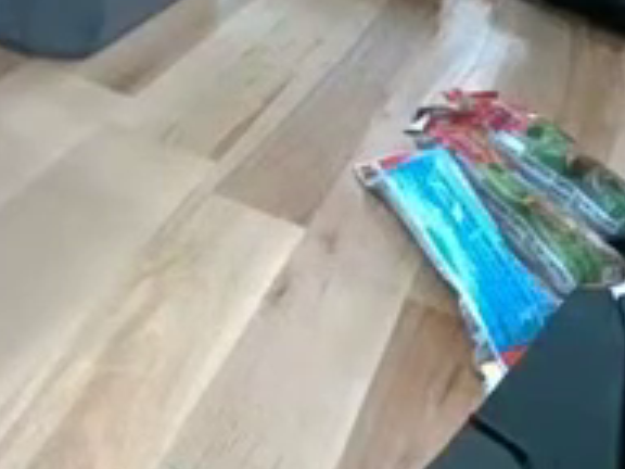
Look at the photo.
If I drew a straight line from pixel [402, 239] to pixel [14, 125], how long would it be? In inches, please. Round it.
6 inches

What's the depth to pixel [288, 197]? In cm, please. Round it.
43 centimeters

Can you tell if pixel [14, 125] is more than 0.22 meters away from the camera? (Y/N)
Y

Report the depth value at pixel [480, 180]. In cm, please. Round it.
42 centimeters

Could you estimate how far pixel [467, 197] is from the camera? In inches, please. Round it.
16 inches

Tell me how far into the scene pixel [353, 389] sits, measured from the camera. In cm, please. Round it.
34 centimeters

